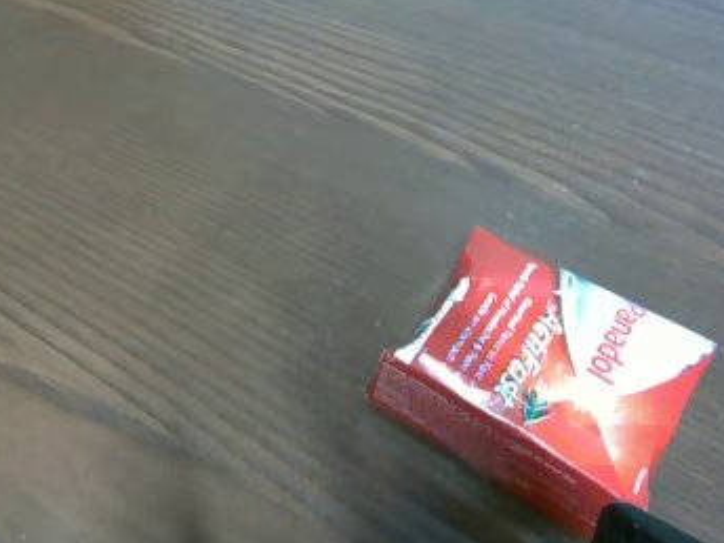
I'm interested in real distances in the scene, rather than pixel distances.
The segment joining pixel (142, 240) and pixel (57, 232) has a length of four centimetres.
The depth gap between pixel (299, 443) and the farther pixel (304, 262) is five centimetres.
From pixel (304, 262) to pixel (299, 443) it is eight centimetres.
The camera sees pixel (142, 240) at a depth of twenty-seven centimetres.
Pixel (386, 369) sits twenty-two centimetres from the camera.
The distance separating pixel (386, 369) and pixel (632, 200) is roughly sixteen centimetres.
